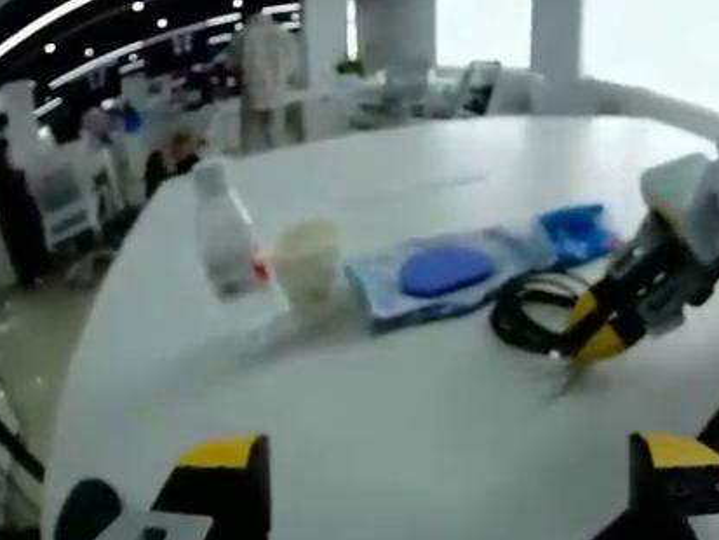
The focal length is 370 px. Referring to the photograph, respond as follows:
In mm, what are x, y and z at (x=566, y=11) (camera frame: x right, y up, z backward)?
(1509, 2155, -2106)

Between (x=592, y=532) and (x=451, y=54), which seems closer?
(x=592, y=532)

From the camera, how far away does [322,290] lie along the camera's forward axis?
0.344 metres

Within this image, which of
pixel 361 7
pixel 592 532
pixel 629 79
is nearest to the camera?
pixel 592 532

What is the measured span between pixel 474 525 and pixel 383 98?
3231mm

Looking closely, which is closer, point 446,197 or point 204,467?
point 204,467

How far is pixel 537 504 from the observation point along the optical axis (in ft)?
0.582

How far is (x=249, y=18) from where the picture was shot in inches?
85.86

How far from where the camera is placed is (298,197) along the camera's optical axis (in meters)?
0.694

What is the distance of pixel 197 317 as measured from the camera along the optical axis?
0.407 m

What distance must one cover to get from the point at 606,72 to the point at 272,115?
8.334ft

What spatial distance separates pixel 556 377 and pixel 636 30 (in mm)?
2804

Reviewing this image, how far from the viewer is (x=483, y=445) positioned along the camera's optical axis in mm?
225

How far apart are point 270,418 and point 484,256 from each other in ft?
0.947

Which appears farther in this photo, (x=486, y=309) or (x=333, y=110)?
(x=333, y=110)

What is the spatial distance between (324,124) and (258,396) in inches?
121.64

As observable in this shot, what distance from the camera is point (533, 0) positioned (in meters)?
2.352

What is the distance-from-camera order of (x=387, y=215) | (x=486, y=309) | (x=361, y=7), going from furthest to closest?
(x=361, y=7)
(x=387, y=215)
(x=486, y=309)

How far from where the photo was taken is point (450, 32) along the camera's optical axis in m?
3.740

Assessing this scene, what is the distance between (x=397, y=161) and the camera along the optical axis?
2.709ft

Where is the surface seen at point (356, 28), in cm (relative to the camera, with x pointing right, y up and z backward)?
(-28.6, 400.8, -527.9)

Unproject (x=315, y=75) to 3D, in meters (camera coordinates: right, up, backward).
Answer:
(-0.795, 2.912, -5.075)

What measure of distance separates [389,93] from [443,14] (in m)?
1.971
